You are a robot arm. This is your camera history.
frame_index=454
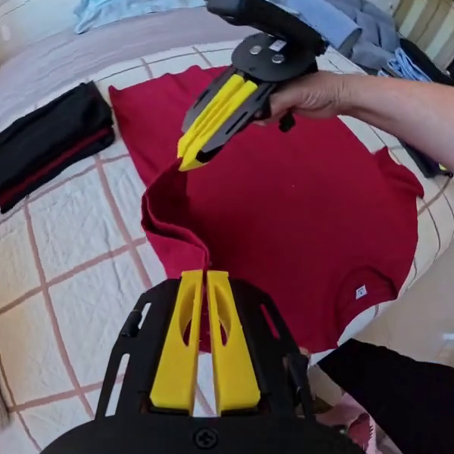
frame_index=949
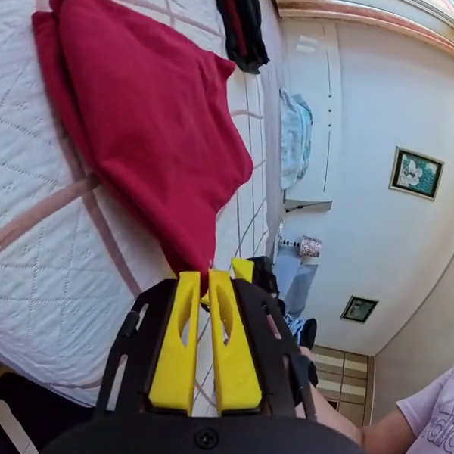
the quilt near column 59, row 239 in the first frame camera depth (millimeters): 337
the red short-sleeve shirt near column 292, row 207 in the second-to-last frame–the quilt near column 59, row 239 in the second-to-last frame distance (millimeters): 460
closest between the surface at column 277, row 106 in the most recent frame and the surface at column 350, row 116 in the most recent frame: surface at column 277, row 106 in the most recent frame
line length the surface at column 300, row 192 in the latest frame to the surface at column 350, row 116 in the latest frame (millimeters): 960
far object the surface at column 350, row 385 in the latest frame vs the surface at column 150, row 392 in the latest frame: surface at column 350, row 385 in the latest frame
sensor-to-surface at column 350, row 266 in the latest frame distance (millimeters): 2608
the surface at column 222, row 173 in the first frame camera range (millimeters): 410
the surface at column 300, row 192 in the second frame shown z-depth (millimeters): 2255
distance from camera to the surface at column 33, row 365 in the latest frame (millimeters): 114
